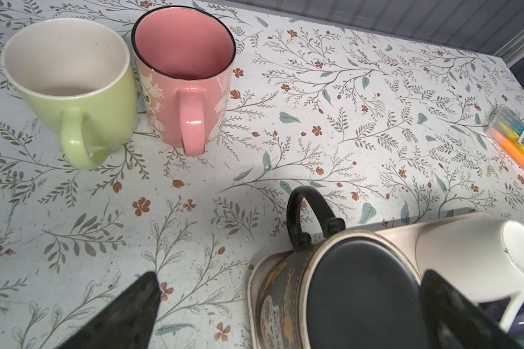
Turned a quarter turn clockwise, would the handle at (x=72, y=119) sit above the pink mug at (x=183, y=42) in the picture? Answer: yes
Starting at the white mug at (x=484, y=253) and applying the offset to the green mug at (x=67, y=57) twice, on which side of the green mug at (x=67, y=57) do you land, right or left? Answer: left
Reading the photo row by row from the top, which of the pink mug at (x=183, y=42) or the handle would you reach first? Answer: the pink mug
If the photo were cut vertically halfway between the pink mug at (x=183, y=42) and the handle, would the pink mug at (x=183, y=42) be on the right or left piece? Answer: right
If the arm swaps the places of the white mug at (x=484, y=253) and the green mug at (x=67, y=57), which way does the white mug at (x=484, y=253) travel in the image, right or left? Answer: left
